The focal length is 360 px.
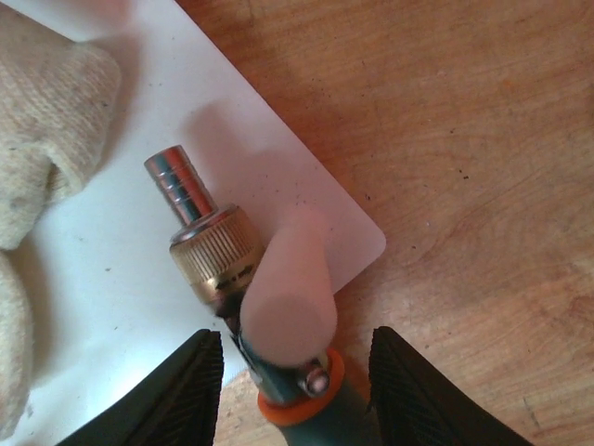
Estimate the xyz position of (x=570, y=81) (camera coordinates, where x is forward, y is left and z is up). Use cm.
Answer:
(11.1, -8.6, 4.3)

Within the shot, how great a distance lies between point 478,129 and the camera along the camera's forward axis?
0.374ft

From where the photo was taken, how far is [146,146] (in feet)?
0.34

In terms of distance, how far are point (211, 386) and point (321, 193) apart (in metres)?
0.06

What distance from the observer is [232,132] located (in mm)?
102

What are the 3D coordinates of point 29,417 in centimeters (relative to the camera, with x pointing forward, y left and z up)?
(11.7, 8.7, -6.4)

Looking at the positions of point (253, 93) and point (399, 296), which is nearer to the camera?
point (253, 93)

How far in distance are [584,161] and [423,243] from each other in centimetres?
5.7

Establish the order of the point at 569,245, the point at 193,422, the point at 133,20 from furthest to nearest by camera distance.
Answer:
the point at 569,245 → the point at 133,20 → the point at 193,422

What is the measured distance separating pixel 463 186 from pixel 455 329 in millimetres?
50

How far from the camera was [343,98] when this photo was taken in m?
0.11

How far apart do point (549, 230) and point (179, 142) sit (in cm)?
12.1

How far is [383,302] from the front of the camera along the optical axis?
124 mm

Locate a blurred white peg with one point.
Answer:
(288, 302)

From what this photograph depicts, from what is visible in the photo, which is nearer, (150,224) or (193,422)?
(193,422)

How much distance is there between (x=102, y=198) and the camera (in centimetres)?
10.5

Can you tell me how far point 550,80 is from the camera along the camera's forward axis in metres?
0.11

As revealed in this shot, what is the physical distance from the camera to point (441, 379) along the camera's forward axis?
65 mm
